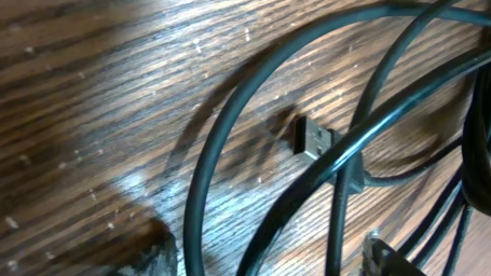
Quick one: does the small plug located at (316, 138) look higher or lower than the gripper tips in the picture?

higher

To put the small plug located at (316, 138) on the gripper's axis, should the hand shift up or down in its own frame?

up

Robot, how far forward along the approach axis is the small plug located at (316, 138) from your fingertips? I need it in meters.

0.025

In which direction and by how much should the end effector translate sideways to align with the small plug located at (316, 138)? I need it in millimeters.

right 14

